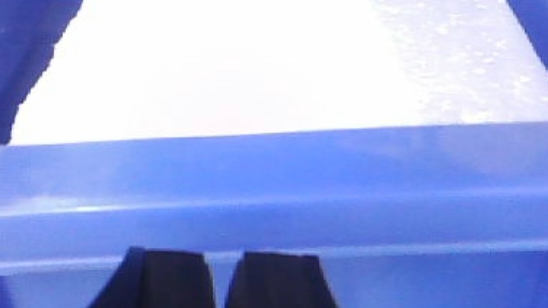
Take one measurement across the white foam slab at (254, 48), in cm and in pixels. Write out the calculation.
Real size ~ 24.0 cm
Endpoints: (50, 58), (526, 36)
Size in the image = sqrt((526 - 50)**2 + (58 - 36)**2) = 477 px
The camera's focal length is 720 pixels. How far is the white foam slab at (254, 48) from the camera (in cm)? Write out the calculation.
Depth = focal length * real size / size in the image = 720 * 24.0 / 477 = 36.2 cm
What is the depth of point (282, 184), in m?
0.149
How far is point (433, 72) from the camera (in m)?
0.336
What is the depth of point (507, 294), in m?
0.179
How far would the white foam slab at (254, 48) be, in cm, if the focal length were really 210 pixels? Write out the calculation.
Depth = focal length * real size / size in the image = 210 * 24.0 / 477 = 10.6 cm
